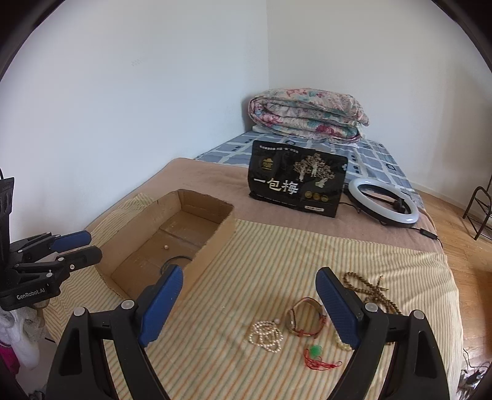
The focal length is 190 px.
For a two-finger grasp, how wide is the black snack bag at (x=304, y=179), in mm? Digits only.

148

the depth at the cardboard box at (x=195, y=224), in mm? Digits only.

411

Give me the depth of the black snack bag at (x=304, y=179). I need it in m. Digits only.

0.43

